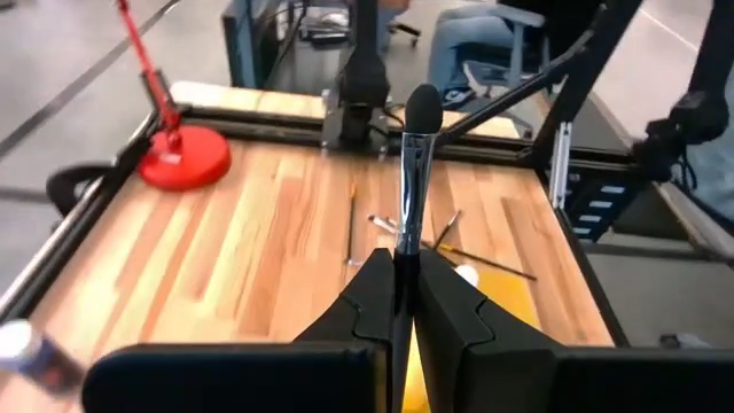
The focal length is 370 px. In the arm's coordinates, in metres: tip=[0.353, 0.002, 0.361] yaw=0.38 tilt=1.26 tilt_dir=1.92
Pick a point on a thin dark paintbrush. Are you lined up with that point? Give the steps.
Thin dark paintbrush: pixel (412, 185)
Where the gripper would land, going straight down: (403, 274)
Gap right in the image ≈ -0.002 m
Gap up in the image ≈ 0.005 m
Image right, in the arm's axes = (cos(yaw), sin(yaw)) = (cos(0.38), sin(0.38)) = (0.929, 0.371)
Image up, in the arm's axes = (-sin(yaw), cos(yaw)) = (-0.371, 0.929)
Move = gap right × image right + gap up × image up = -0.002 × (0.929, 0.371) + 0.005 × (-0.371, 0.929) = (-0.004, 0.004) m
Goal = tip + move = (0.353, 0.002) + (-0.004, 0.004) = (0.349, 0.006) m
Distance to move = √((-0.004)² + 0.004²) = 0.006 m
Lined up (within 0.02 m)? 0.006 < 0.02, so yes
